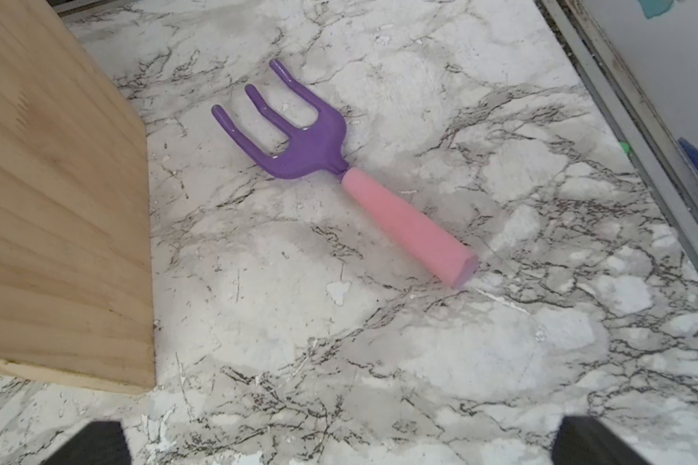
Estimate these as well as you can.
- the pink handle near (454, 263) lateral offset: Right 0.07 m.
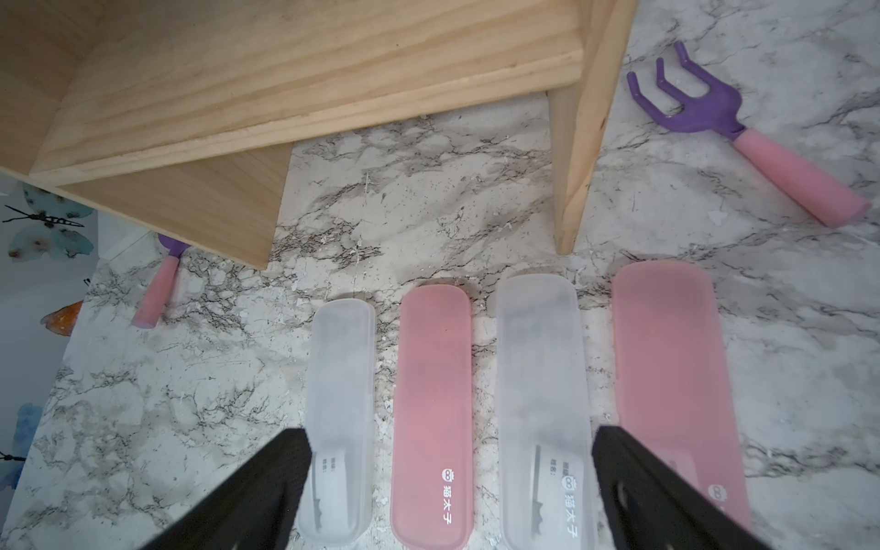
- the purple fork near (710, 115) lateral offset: Right 0.26 m.
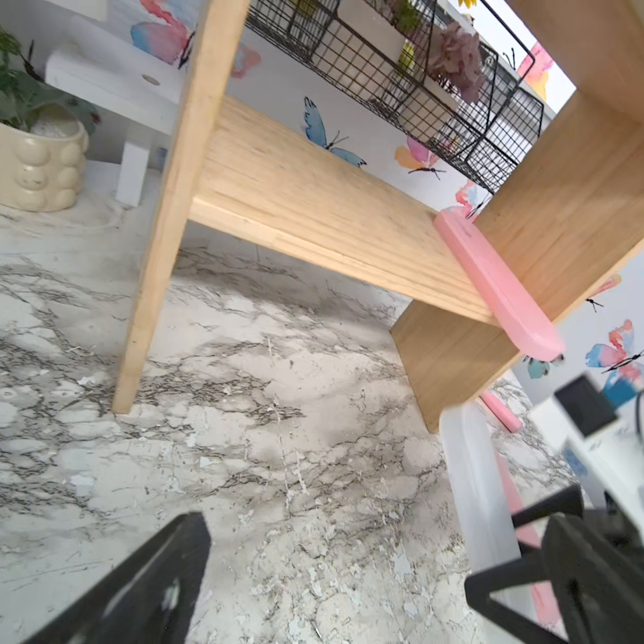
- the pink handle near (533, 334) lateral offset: Right 0.15 m.
